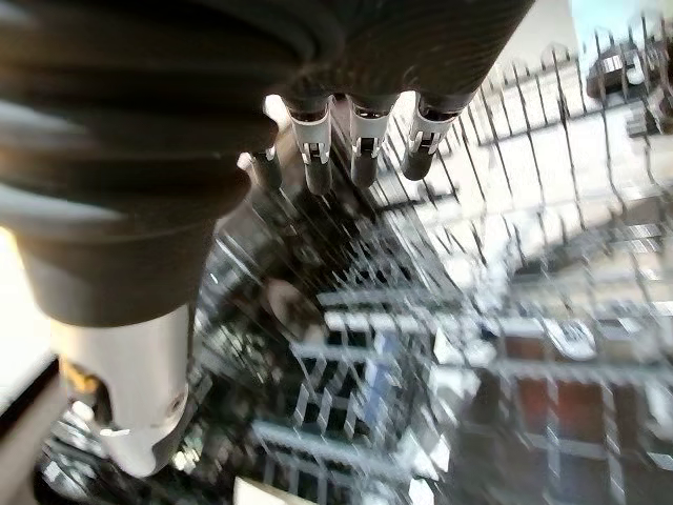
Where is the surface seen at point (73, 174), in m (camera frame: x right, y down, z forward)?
(-0.054, -0.021, 0.073)

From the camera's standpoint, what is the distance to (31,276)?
103 mm

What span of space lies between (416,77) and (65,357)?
0.158 m

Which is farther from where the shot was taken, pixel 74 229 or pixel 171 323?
pixel 171 323

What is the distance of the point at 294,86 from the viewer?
8.6cm

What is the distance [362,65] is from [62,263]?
0.318ft

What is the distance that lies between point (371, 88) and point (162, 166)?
55mm

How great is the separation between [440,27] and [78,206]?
8.9cm

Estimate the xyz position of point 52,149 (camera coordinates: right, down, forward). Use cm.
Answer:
(-5.4, -2.4, 6.7)

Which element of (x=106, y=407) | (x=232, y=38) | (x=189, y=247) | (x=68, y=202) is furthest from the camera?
(x=106, y=407)

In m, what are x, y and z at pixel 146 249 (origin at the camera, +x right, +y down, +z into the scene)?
(-0.051, -0.005, 0.097)

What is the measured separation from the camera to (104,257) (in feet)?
0.311

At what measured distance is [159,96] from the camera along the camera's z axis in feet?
0.223

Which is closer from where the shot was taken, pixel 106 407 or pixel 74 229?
pixel 74 229

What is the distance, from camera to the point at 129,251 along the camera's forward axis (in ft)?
0.313

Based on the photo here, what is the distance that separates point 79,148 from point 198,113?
0.98 inches

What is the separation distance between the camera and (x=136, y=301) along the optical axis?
4.41 inches

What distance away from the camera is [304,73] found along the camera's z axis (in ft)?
0.238

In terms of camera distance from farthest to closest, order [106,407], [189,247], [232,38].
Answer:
[106,407] → [189,247] → [232,38]

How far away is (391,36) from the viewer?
69mm

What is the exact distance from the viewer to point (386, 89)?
0.280 feet

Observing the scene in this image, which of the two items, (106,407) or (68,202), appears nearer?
(68,202)
